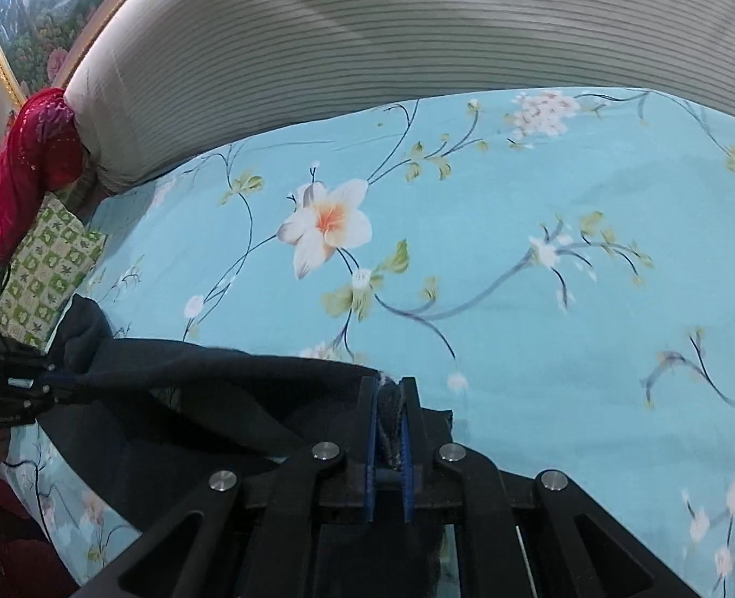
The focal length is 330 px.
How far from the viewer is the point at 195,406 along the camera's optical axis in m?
0.165

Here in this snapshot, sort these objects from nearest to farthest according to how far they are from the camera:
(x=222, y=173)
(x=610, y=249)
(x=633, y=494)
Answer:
(x=633, y=494), (x=610, y=249), (x=222, y=173)

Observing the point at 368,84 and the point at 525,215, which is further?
the point at 368,84

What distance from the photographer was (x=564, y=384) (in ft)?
0.532

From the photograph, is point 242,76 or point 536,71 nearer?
point 536,71

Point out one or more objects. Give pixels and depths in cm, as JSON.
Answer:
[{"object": "grey striped headboard cushion", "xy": [443, 37], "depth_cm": 25.8}]

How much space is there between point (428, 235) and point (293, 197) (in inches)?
6.30

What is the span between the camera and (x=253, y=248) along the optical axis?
329 mm

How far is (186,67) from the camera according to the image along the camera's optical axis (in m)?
0.328

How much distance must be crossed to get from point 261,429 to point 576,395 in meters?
0.176

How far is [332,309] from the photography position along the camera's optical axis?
10.35 inches

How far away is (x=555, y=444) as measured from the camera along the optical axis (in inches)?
5.84

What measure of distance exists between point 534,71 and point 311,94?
26.1 centimetres

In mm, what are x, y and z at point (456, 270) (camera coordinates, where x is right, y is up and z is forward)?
(63, 20, 230)

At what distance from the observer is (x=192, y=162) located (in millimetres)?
447

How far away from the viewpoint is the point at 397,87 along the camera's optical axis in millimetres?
323

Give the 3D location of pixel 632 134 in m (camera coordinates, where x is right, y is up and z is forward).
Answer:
(0.243, 0.155, 0.208)

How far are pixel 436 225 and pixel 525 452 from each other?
0.178m
